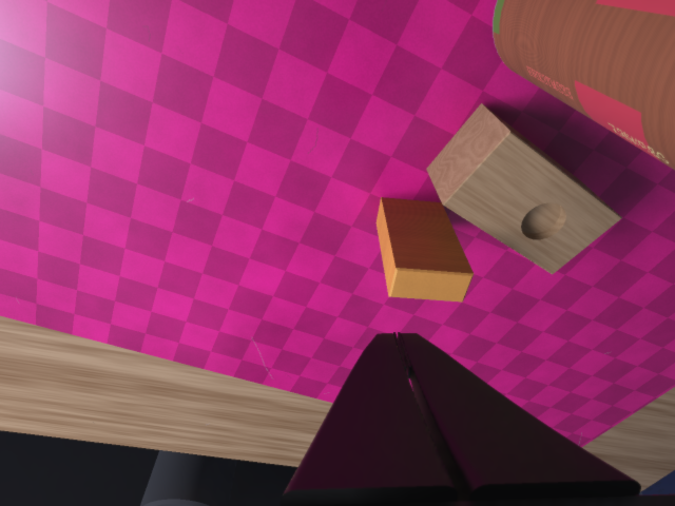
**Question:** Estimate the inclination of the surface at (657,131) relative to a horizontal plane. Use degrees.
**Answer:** 90°

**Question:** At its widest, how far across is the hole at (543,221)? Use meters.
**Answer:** 0.020 m

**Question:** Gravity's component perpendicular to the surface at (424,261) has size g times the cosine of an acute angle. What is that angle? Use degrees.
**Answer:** 90°

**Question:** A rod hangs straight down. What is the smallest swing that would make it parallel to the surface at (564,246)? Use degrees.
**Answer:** 90°

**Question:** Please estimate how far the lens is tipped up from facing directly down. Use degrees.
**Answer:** 36°

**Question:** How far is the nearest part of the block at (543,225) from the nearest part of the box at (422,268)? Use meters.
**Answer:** 0.011 m

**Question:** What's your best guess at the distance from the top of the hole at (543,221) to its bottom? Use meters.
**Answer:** 0.005 m

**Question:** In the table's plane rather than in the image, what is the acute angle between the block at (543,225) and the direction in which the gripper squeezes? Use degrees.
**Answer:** 32°

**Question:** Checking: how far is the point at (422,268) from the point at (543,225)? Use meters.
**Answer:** 0.070 m

